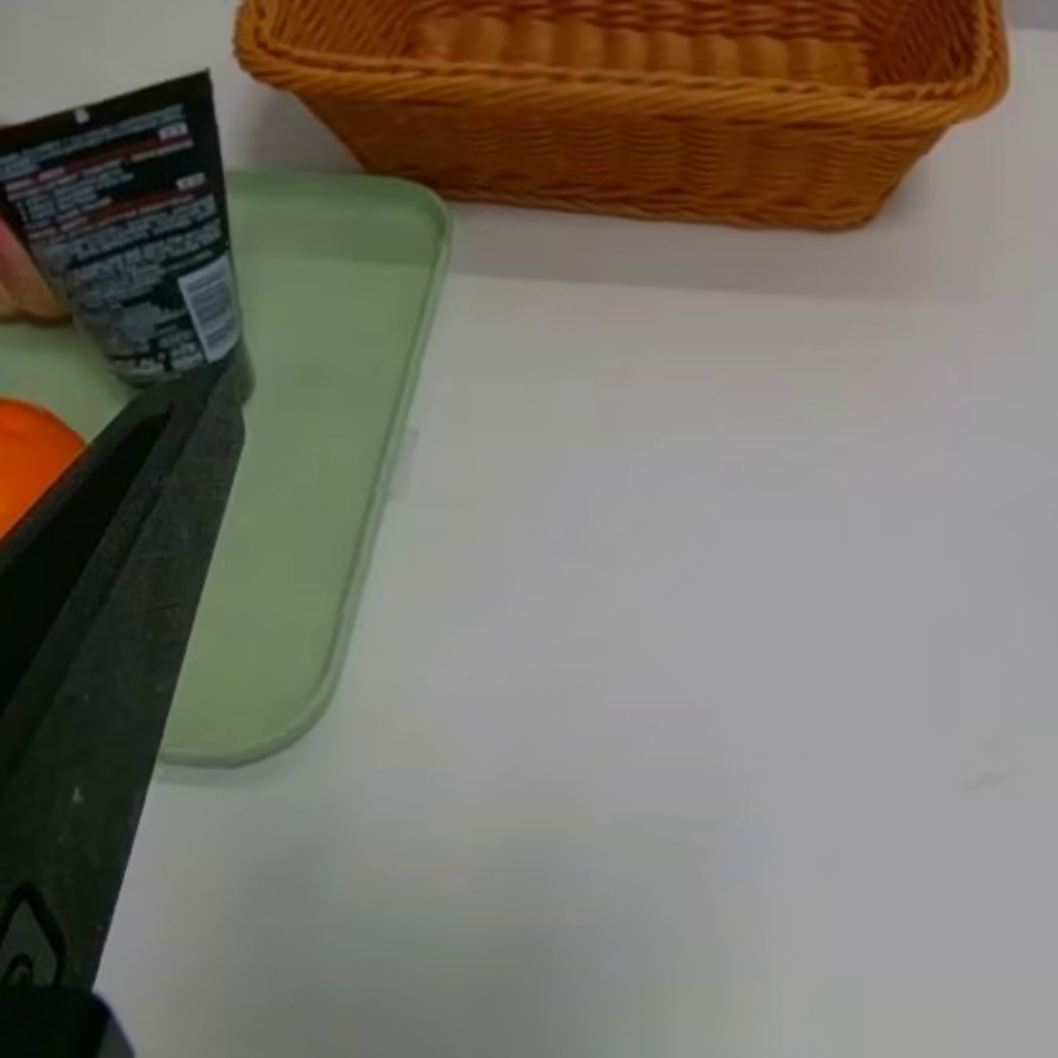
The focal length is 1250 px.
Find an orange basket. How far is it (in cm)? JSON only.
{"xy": [664, 31], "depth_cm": 60.3}
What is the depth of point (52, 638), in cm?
8.3
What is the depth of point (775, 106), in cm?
44.0
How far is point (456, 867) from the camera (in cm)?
35.5
